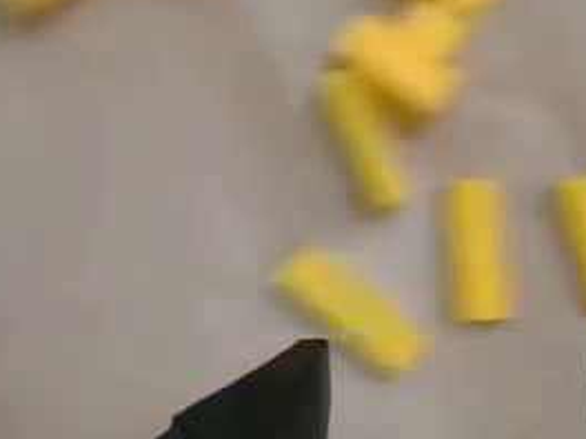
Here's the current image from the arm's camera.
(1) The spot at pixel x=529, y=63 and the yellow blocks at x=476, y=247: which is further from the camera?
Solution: the spot at pixel x=529, y=63
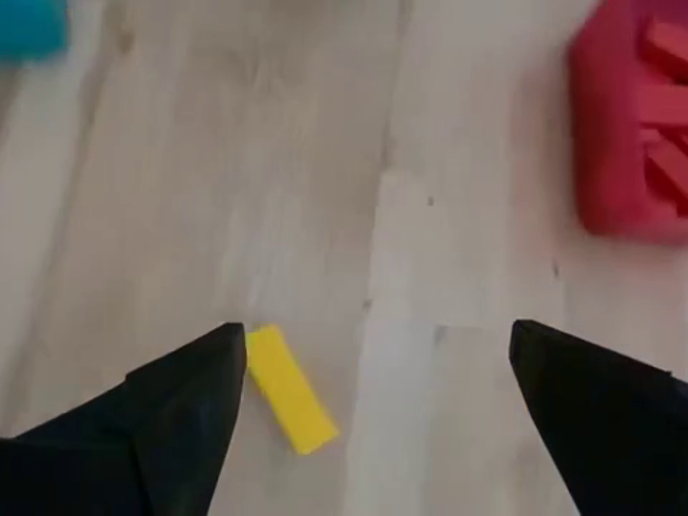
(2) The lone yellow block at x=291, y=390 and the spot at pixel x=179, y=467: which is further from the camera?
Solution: the lone yellow block at x=291, y=390
